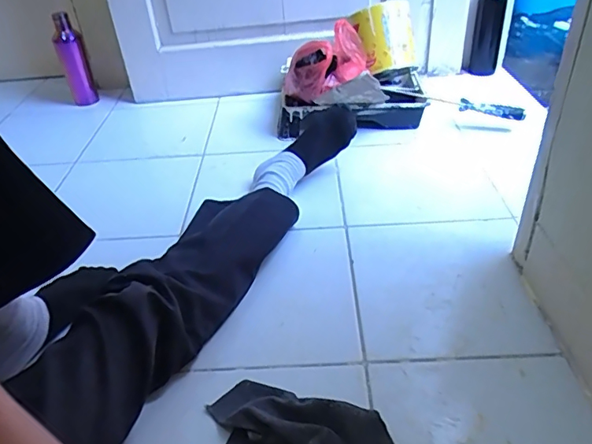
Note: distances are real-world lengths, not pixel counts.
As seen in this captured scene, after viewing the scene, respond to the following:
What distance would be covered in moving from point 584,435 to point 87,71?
1400 mm

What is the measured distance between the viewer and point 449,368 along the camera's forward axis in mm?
649

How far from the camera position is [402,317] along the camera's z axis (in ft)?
2.367

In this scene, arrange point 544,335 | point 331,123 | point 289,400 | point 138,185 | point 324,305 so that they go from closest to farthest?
point 289,400, point 544,335, point 324,305, point 331,123, point 138,185

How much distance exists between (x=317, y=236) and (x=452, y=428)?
395 millimetres

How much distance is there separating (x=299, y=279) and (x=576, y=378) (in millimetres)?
407

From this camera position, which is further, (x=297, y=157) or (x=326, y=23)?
(x=326, y=23)

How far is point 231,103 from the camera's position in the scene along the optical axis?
1.349 metres

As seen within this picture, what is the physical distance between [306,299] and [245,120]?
2.209 ft

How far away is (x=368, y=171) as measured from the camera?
108.7 cm

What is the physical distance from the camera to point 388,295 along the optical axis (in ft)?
2.488

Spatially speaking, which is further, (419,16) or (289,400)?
(419,16)

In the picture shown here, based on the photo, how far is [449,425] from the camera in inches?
22.94

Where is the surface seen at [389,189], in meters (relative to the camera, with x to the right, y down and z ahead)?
(0.193, -0.068, 1.040)

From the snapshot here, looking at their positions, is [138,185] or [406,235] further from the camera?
[138,185]

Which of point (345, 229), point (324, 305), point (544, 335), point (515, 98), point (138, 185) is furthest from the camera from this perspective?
point (515, 98)

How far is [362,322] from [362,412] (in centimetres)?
17.1

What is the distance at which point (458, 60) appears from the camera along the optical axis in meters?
1.477

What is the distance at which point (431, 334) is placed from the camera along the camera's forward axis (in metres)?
0.692

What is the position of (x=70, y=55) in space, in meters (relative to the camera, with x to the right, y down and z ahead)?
(-0.601, -0.443, 1.338)

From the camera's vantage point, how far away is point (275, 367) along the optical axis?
0.662m

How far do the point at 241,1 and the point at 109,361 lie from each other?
1.025 m

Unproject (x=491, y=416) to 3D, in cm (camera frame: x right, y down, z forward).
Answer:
(22.8, 22.7, 58.6)
